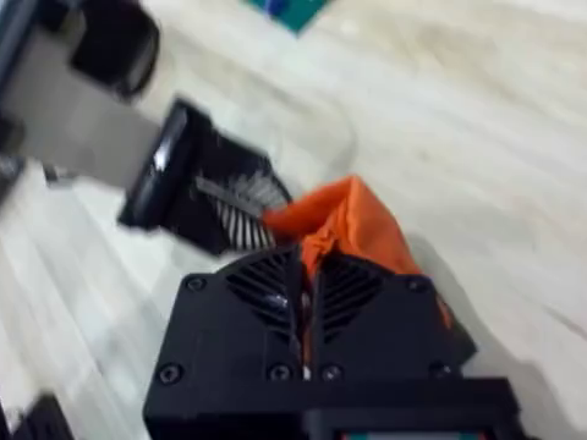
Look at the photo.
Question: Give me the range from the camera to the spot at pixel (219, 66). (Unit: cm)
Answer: Estimated at 60.6 cm.

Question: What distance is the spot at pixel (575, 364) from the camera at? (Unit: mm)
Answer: About 297 mm from the camera.

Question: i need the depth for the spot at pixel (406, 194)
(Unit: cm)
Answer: Somewhere near 40.4 cm.

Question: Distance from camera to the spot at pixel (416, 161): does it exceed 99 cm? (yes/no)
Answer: No.

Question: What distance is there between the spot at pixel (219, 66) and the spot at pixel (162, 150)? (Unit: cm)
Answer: I'd say 33.4 cm.

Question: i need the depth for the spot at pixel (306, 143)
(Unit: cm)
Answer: Around 48.2 cm.

